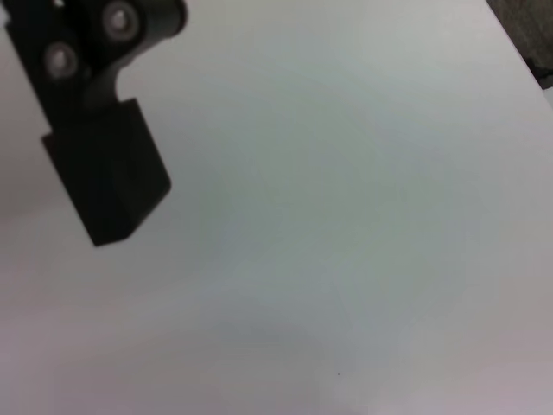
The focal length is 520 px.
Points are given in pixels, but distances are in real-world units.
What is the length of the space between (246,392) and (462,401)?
3.04 inches

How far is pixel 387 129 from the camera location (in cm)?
21.8

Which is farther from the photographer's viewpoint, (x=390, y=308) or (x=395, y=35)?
(x=395, y=35)

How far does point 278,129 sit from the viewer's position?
0.219m

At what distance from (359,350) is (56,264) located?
0.394ft

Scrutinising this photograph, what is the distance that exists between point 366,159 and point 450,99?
1.74 inches

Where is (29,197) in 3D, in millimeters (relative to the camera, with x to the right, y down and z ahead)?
(-96, -5, 213)

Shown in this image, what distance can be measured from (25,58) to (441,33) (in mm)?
199

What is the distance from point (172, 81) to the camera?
226mm

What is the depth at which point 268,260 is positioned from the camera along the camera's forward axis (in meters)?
0.204

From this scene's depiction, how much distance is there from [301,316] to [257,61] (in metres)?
0.109

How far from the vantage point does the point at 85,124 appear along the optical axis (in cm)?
7.4

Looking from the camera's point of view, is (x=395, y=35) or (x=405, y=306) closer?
(x=405, y=306)

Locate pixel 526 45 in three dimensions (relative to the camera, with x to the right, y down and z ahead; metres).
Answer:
(0.562, -0.363, 1.168)

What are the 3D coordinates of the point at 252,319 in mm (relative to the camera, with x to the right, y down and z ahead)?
(-7, 41, 199)

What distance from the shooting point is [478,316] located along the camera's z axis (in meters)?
0.198

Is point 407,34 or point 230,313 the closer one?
point 230,313

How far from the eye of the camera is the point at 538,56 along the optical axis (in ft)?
3.813

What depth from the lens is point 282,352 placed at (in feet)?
0.641

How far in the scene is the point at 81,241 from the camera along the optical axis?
0.682 feet

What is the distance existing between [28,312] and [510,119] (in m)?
0.205
